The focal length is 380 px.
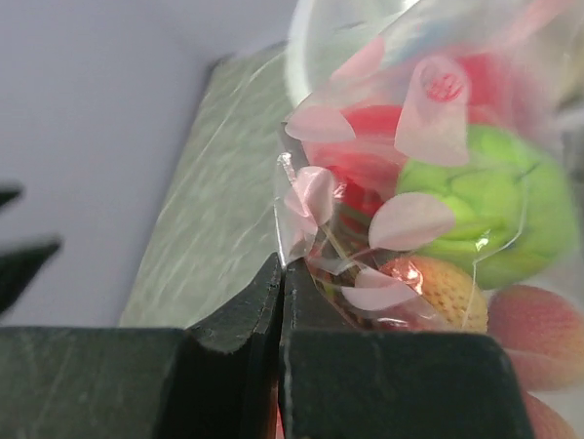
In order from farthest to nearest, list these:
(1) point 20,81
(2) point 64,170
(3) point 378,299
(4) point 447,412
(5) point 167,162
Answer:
1. (5) point 167,162
2. (2) point 64,170
3. (1) point 20,81
4. (3) point 378,299
5. (4) point 447,412

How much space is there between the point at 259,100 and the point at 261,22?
15.2 centimetres

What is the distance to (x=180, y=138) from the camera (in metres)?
0.84

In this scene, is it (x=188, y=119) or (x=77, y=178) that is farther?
(x=188, y=119)

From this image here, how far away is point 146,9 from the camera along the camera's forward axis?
2.444 feet

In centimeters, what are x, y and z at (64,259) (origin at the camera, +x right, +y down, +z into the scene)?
(-40.2, 7.0, 68.1)

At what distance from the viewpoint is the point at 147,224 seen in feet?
2.63

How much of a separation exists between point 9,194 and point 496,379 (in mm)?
473

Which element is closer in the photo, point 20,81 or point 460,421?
point 460,421

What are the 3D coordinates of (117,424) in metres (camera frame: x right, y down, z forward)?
(-0.013, 0.016, 0.029)

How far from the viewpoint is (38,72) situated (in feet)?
2.02

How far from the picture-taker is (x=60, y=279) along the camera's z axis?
67.9 cm

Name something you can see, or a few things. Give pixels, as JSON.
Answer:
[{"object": "zip-top bag", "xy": [370, 187]}]

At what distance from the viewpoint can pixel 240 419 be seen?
0.200 ft

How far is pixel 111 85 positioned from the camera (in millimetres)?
710

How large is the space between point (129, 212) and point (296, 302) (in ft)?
2.46

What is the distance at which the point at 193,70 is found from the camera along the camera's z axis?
2.787ft

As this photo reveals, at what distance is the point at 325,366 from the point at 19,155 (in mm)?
731
